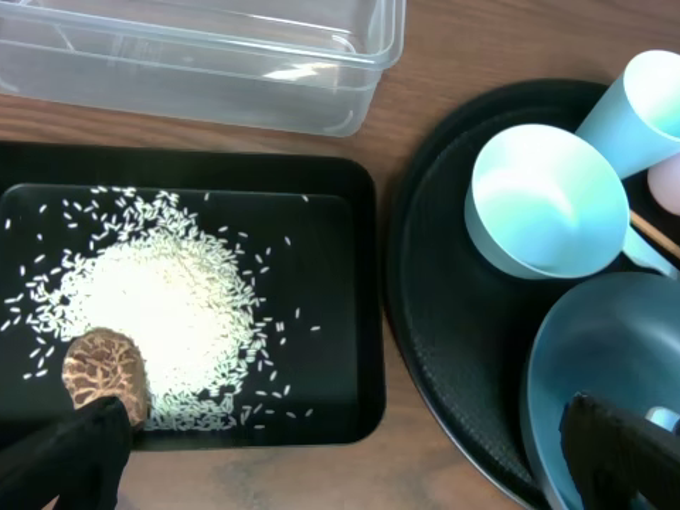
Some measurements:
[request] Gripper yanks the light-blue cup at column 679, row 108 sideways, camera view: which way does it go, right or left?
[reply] Left.
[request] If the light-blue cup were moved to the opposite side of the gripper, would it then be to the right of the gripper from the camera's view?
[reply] No.
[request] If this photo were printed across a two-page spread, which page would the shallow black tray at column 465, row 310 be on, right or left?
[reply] Right.
